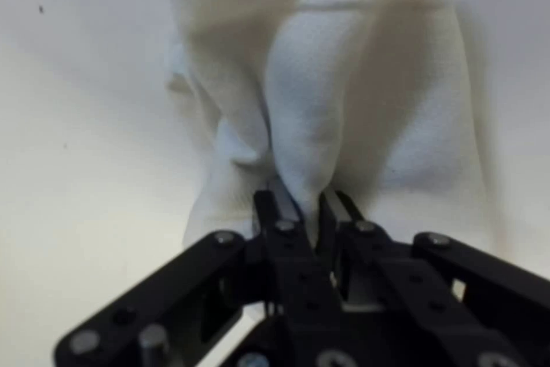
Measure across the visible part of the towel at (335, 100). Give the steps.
Actual size: about 11.6 cm
Endpoints: (173, 100), (470, 100)
Apparent size = 470 - 173 = 297 px
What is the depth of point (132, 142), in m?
0.196
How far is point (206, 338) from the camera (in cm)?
11.0
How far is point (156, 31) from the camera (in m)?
0.176
